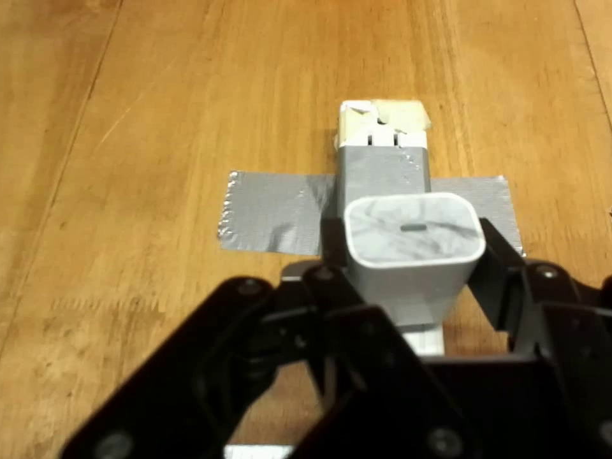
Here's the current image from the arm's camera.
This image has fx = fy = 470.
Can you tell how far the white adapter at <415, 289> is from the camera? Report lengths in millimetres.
153 millimetres
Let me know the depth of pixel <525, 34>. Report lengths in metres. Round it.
0.32 metres
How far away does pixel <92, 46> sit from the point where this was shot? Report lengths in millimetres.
338 millimetres
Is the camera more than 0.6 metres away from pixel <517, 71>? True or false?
false
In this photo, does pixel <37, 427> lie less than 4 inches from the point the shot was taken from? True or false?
false
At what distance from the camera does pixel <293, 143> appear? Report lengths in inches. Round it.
11 inches
